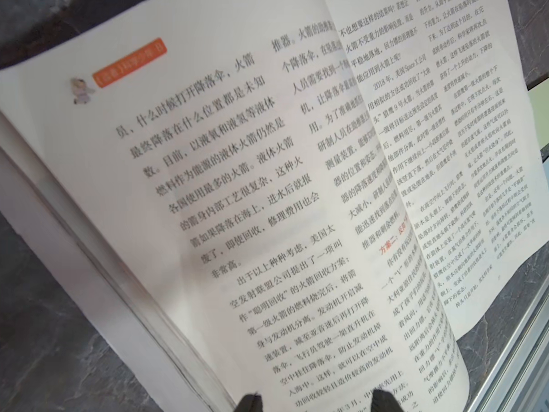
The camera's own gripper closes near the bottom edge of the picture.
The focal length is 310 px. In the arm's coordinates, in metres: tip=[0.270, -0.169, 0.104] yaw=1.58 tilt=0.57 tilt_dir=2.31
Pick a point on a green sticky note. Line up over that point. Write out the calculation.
Green sticky note: at (543, 93)
Going straight down, the gripper lands at: (259, 325)
Gap right in the picture ~ 0.274 m
Gap up in the picture ~ 0.152 m
Picture right, in the arm's axes = (cos(yaw), sin(yaw)) = (cos(1.58), sin(1.58)) = (-0.009, 1.000)
Picture up, in the arm's axes = (-sin(yaw), cos(yaw)) = (-1.000, -0.009)
Move = gap right * picture right + gap up * picture up = 0.274 * (-0.009, 1.000) + 0.152 * (-1.000, -0.009) = (-0.154, 0.273) m
New position = tip + move = (0.270, -0.169) + (-0.154, 0.273) = (0.116, 0.104) m
Length of the move = sqrt((-0.154)**2 + 0.273**2) = 0.313 m
Lined up to begin with (within 0.02 m)? 0.313 >= 0.02, so no
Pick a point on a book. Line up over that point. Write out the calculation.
Book: at (276, 146)
Going straight down, the gripper lands at: (259, 325)
Gap right in the picture ~ 0.004 m
Gap up in the picture ~ 0.081 m
Picture right, in the arm's axes = (cos(yaw), sin(yaw)) = (cos(1.58), sin(1.58)) = (-0.009, 1.000)
Picture up, in the arm's axes = (-sin(yaw), cos(yaw)) = (-1.000, -0.009)
Move = gap right * picture right + gap up * picture up = 0.004 * (-0.009, 1.000) + 0.081 * (-1.000, -0.009) = (-0.081, 0.003) m
New position = tip + move = (0.270, -0.169) + (-0.081, 0.003) = (0.189, -0.166) m
Length of the move = sqrt((-0.081)**2 + 0.003**2) = 0.081 m
Lined up to begin with (within 0.02 m)? 0.081 >= 0.02, so no
